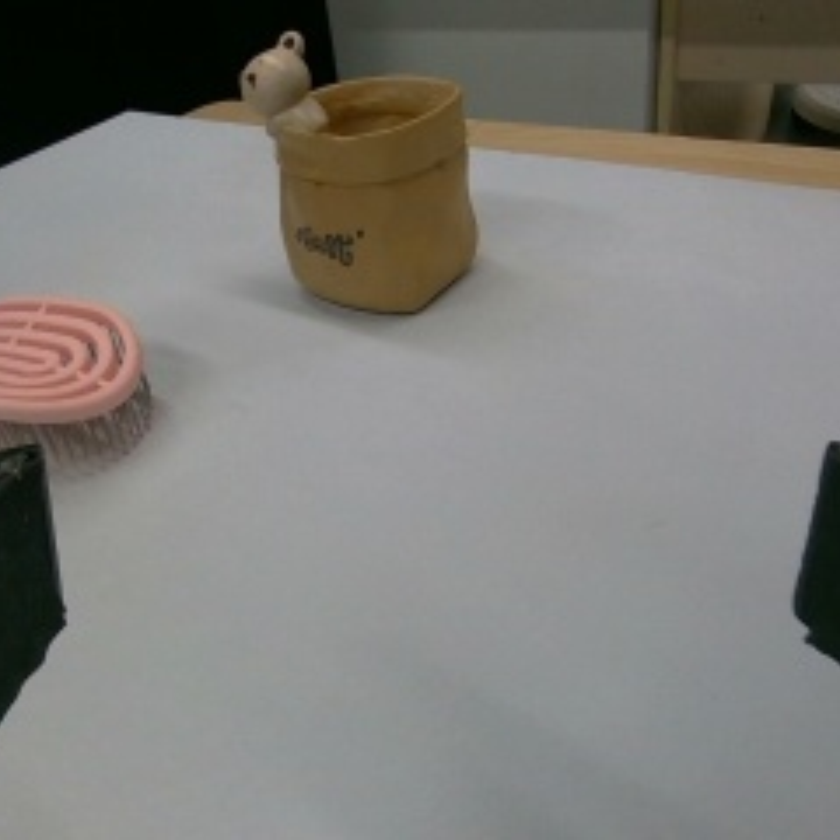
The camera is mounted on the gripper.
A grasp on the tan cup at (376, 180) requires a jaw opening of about 8 centimeters.
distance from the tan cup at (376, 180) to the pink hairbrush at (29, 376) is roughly 14 centimeters
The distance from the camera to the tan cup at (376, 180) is 28 centimeters.
